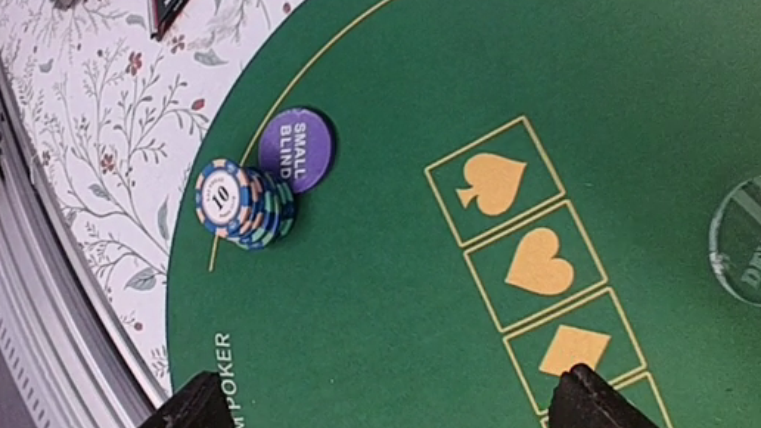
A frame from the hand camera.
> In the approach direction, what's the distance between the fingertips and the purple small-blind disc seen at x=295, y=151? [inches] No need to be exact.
7
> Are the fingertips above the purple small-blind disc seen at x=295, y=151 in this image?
no
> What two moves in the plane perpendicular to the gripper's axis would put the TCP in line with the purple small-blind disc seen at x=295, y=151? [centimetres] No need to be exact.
5 left, then 3 down
